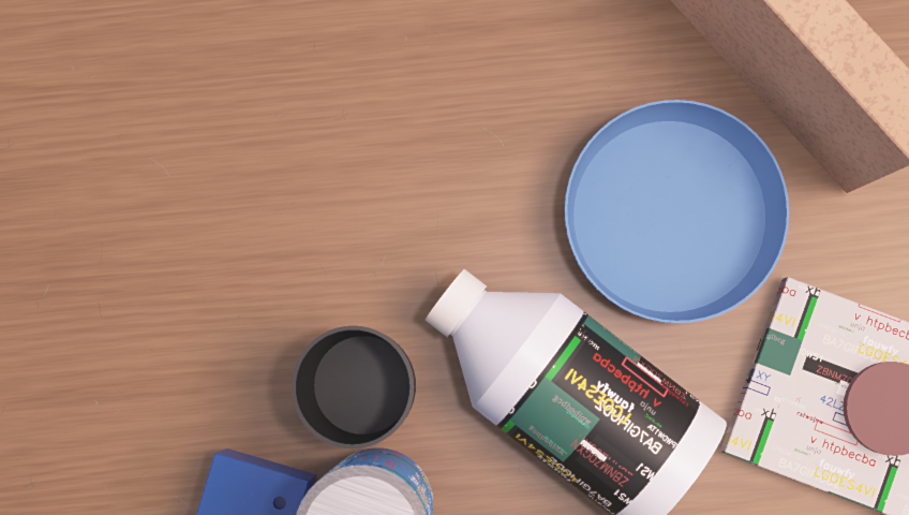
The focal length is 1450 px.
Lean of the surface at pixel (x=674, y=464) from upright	87 deg
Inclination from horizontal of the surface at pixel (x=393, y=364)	0 deg
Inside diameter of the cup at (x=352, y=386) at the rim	49 mm
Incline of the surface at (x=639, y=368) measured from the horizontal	55 deg
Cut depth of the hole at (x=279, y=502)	6 mm
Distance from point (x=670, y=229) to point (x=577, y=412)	116 mm
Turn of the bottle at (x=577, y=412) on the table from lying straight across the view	38 deg
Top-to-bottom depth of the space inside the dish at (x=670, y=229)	24 mm
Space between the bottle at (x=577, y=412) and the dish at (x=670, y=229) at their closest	12 mm
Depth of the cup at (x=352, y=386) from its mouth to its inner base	71 mm
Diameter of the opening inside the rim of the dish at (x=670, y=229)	103 mm
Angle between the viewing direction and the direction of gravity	4 deg
